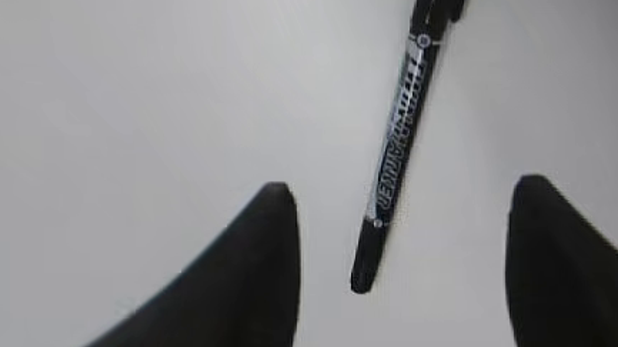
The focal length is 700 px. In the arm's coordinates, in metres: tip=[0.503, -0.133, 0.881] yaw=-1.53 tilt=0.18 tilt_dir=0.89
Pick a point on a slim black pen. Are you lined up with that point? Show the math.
Slim black pen: at (413, 76)
Where the gripper would land: (442, 67)
Gap right in the picture ≈ -0.008 m
Gap up in the picture ≈ -0.001 m
Picture right, in the arm's axes = (cos(yaw), sin(yaw)) = (cos(-1.53), sin(-1.53)) = (0.041, -0.999)
Picture up, in the arm's axes = (-sin(yaw), cos(yaw)) = (0.999, 0.041)
Move = gap right * picture right + gap up * picture up = -0.008 * (0.041, -0.999) + (-0.001) * (0.999, 0.041) = (-0.001, 0.008) m
Target = tip + move = (0.503, -0.133) + (-0.001, 0.008) = (0.502, -0.125) m
Distance to move = sqrt((-0.001)^2 + 0.008^2) = 0.008 m
Lined up (within 0.02 m)? 0.008 < 0.02, so yes
